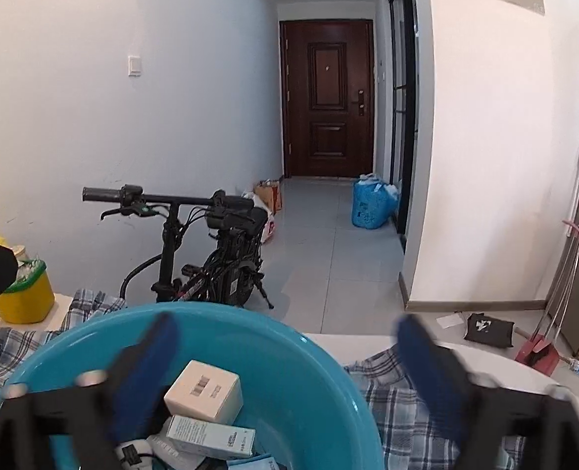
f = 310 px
Query: Am I right that the point at (x=204, y=164) is closer to the camera than the point at (x=234, y=146), or not?
Result: yes
Query: Does the point at (x=196, y=73) lie beyond 3 metres of the camera?
Result: no
Query: What's the distance to the point at (x=508, y=245) from the camera position? Tell me briefly.
Result: Around 1.29 metres.
Query: How far does the point at (x=437, y=332) lie from the point of view of this shot? Tell me briefly.
Result: About 1.38 metres from the camera.
